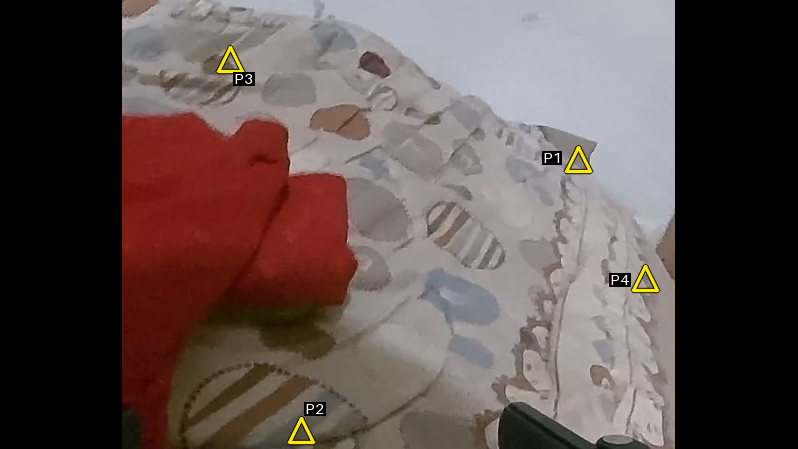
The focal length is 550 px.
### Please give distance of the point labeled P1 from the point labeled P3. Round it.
Roughly 0.89 meters

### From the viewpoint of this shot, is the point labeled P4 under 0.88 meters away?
Yep

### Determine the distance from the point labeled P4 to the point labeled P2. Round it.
Roughly 0.49 meters

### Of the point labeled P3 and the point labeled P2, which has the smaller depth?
The point labeled P2

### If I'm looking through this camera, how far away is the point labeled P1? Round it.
Roughly 1.23 meters

